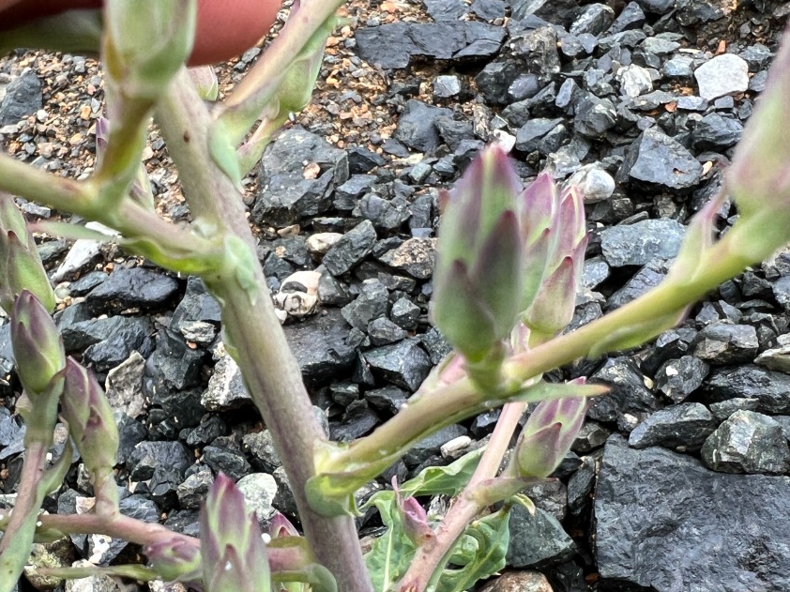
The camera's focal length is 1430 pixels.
point (393, 161)/the cluster of buds at (507, 263) farther from lens: Point (393, 161).
point (744, 326)/point (402, 103) farther from lens: Point (402, 103).
point (402, 103) ↔ the cluster of buds at (507, 263) distance: 34.1 cm.
point (349, 251) distance to camera: 43.3 cm.
